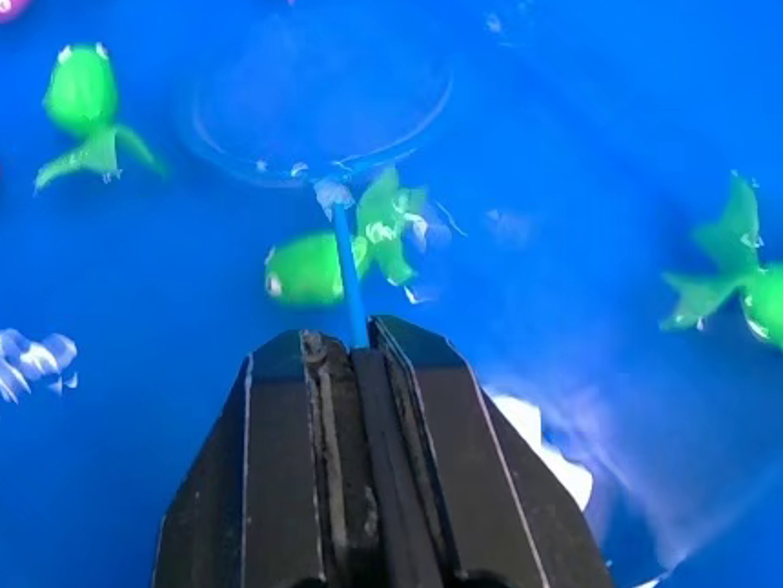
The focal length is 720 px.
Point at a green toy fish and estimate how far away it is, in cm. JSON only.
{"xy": [82, 90], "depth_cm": 16.9}
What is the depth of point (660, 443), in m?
0.138
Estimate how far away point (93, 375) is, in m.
0.151
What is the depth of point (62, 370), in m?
0.152
